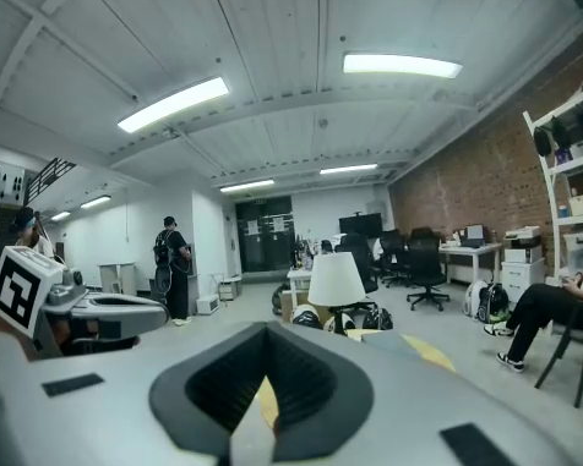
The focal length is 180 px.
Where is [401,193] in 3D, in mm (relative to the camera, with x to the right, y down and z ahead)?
(3115, -1086, 4873)

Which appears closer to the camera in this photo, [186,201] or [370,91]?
[370,91]

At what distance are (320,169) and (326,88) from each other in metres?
2.051

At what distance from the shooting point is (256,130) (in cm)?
263.7

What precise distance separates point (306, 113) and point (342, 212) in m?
3.484

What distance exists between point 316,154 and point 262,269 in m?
3.444

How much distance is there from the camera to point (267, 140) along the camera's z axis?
2991 millimetres

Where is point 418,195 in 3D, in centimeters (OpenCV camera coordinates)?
(311.0, -90.4, 409.4)

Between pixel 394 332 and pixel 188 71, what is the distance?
8.513 ft

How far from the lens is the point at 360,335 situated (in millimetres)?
714

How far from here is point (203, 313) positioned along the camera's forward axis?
9.631ft

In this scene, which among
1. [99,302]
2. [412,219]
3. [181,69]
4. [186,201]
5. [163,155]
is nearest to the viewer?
[99,302]

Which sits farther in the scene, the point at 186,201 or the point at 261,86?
the point at 186,201

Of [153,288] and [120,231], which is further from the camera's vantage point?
[120,231]

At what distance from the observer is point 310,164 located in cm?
406.9

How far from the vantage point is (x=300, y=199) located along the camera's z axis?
5505 mm

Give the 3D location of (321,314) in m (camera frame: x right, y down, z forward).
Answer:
(0.387, 1.016, 2.197)

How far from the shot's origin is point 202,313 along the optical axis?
2.935m

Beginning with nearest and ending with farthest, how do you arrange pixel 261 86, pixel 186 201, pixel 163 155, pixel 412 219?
1. pixel 261 86
2. pixel 163 155
3. pixel 186 201
4. pixel 412 219

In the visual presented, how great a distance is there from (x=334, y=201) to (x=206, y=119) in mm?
4222

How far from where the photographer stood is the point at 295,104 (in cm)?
199.6

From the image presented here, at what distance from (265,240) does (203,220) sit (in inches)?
80.44

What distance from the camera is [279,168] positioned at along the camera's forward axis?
13.432 ft
